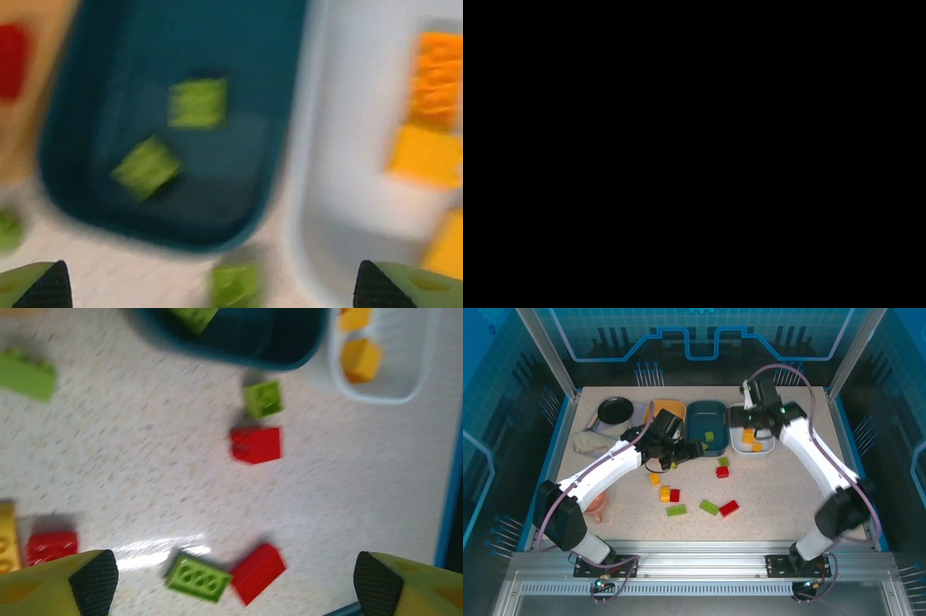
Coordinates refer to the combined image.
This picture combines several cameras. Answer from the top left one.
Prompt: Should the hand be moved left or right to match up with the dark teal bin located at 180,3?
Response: left

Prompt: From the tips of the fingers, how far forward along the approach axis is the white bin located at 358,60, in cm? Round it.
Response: 25 cm

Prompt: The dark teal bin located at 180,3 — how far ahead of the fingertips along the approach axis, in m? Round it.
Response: 0.32 m

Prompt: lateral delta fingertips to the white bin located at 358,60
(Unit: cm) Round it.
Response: right 11 cm

